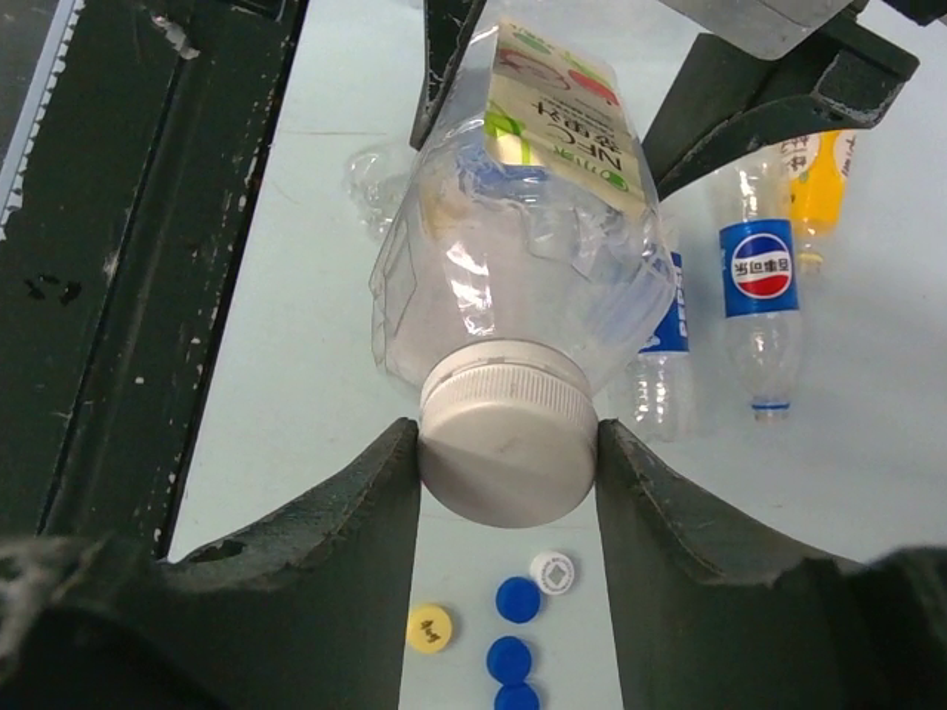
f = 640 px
<question>After exchanging the positions of the blue cap located at x=520, y=595 and the white cap located at x=506, y=414, would the camera see the white cap located at x=506, y=414 as the more distant of the two?</question>
<answer>yes</answer>
<question>If you rotated this photo by 180 degrees, would the white cap located at x=506, y=414 be the lower of the two, compared with the blue cap located at x=520, y=595?</question>
<answer>yes</answer>
<question>Discarding the one that sits higher in the picture, which of the white cap located at x=506, y=414 or the blue cap located at x=520, y=595 is kept?</question>
<answer>the blue cap</answer>
<question>Moving straight from the camera at a steady speed, which of the yellow cap located at x=428, y=635 or the white cap located at x=506, y=414 would be reached later?</question>
<answer>the yellow cap</answer>
